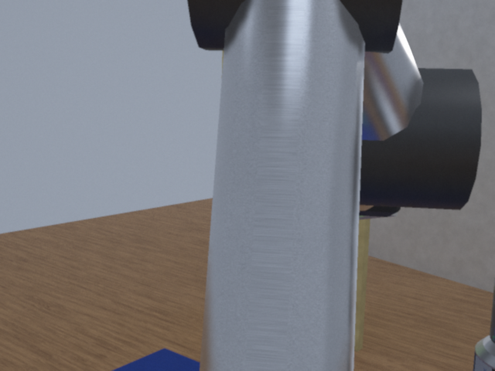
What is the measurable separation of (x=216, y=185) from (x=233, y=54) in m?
0.05

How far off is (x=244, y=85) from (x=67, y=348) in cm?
258.2

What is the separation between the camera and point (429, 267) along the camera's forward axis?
3.85 metres

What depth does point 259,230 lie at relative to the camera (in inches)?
8.28

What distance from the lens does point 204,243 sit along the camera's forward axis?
4.48 meters

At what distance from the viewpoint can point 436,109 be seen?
0.956 ft

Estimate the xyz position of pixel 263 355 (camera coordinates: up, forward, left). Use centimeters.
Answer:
(-5.9, 20.3, -0.6)

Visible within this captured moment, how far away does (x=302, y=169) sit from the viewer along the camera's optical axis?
0.698 ft

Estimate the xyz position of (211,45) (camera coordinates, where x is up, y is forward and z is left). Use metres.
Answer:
(0.062, 0.259, 0.016)

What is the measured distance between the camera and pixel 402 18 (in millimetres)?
3890

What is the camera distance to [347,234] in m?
0.22

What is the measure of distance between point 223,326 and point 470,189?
6.32 inches

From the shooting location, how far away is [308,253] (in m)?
0.21

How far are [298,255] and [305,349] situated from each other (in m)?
0.03

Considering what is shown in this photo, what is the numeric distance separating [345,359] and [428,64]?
12.500 feet

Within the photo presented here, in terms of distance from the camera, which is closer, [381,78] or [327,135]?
[327,135]

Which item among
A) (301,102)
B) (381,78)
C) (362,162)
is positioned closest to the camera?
(301,102)

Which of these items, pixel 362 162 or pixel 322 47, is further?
pixel 362 162

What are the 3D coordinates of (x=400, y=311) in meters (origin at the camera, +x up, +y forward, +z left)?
(-0.682, 3.127, -0.824)

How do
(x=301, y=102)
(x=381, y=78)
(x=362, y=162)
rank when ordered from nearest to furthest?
(x=301, y=102) < (x=381, y=78) < (x=362, y=162)

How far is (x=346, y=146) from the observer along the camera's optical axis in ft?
0.73

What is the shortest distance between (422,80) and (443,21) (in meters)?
3.66
